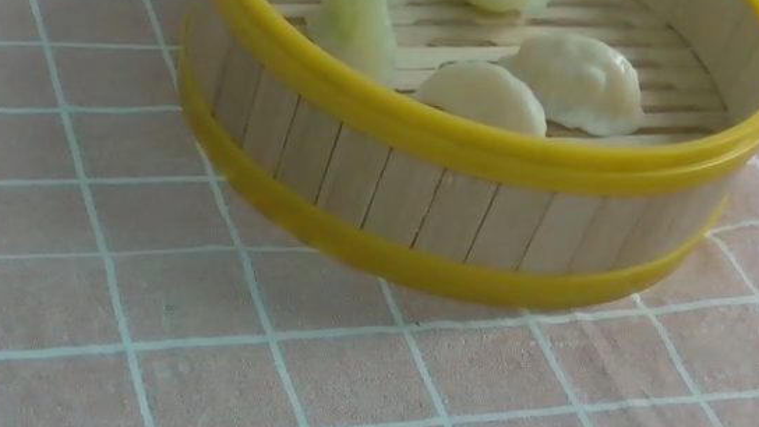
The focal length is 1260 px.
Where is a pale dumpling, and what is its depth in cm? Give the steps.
Location: (473, 91)
Edge pixels: (430, 76), (543, 111)
Size in the image = sqrt((543 - 430)**2 + (111 - 76)**2) = 118 px
Real size ~ 4.4 cm
Distance = focal length * real size / size in the image = 1260 * 4.4 / 118 = 47.0 cm
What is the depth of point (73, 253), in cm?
43.4
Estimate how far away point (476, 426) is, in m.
0.419
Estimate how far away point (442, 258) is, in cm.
44.6
